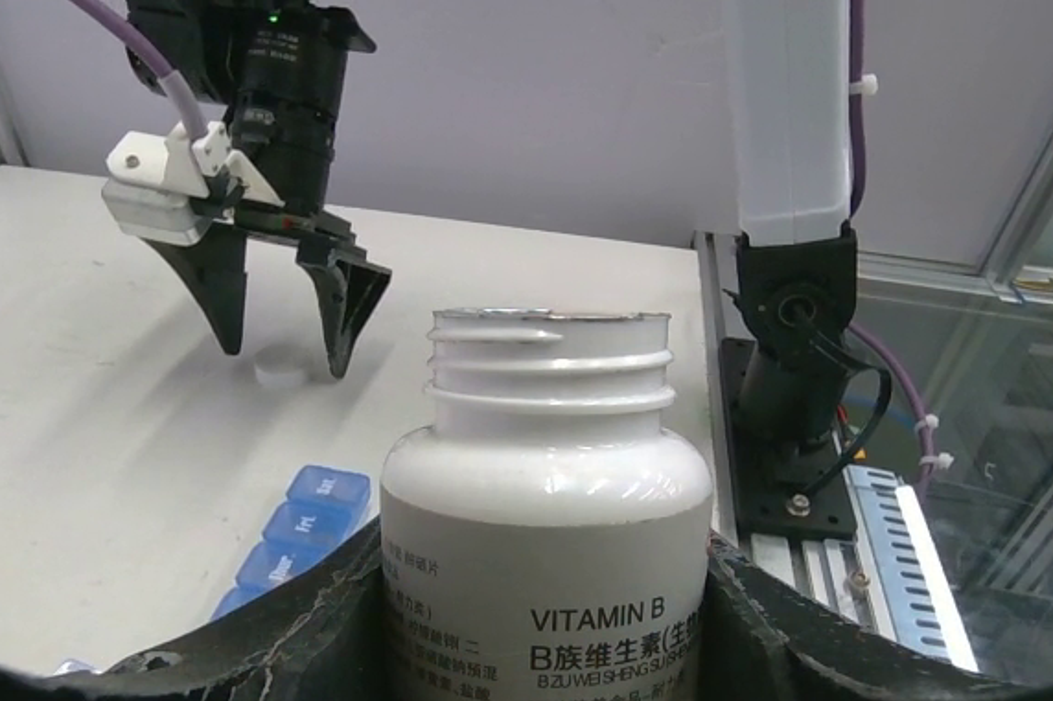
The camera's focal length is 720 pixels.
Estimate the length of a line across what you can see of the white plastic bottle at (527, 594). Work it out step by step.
Physical span ≈ 4.4 cm
Endpoints: (387, 594), (700, 594)
Span in the image = 700 − 387 = 313 px
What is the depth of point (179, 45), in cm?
39.5
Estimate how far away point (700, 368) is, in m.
0.54
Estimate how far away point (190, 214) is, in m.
0.35
